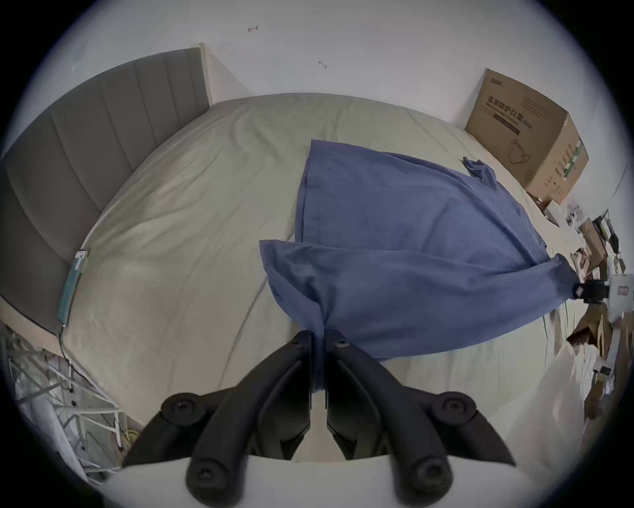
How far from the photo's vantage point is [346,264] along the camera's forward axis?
17.5cm

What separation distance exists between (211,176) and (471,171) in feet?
2.073

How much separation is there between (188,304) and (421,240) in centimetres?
27.9

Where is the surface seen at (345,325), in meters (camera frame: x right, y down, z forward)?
(0.024, 0.059, 0.150)

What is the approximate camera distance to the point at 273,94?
698 mm

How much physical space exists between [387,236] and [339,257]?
0.251 feet

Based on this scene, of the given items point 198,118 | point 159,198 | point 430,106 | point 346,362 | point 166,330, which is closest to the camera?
point 346,362

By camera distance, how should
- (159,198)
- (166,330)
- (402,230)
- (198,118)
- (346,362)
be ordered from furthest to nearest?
(198,118) → (159,198) → (402,230) → (166,330) → (346,362)

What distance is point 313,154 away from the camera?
304 millimetres

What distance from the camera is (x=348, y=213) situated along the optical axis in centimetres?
23.5

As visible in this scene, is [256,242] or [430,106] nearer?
[256,242]

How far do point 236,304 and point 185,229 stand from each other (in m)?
0.142

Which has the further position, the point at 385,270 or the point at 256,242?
the point at 256,242

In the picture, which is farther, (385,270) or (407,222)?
(407,222)

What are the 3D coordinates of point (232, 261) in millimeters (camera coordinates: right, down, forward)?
(-94, 8, 196)

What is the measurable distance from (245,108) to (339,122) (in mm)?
408

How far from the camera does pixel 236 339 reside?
0.496 ft

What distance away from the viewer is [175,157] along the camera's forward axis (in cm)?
33.9

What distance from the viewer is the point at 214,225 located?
22.3 cm

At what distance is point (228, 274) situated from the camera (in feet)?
0.614

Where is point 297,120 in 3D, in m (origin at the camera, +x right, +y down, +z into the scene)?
(-0.055, -0.376, 0.438)

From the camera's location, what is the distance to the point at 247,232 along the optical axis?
0.219m

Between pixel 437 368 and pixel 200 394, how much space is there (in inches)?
9.14
